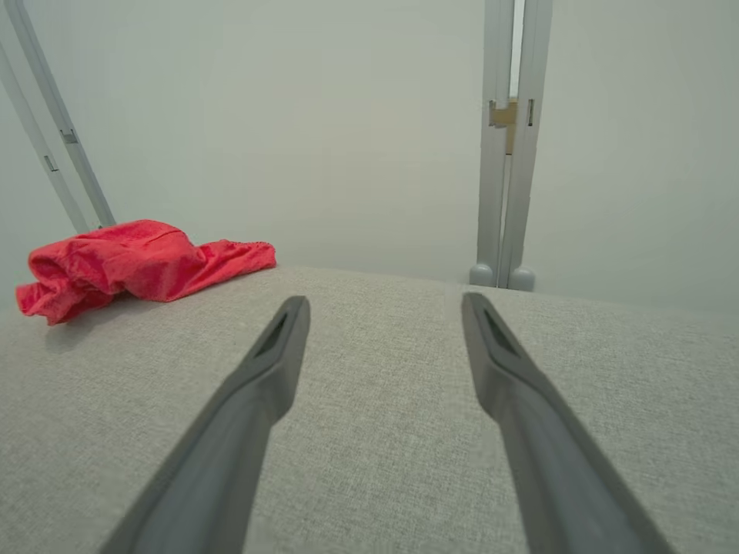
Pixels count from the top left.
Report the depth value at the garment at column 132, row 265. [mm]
Roughly 359 mm.
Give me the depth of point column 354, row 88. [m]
About 0.598 m.
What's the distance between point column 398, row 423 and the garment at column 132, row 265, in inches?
About 11.5 in.
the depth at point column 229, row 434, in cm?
It's roughly 6.7 cm from the lens.
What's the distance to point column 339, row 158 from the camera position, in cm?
The depth is 67.0 cm.
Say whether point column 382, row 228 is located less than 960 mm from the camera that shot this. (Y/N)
Y
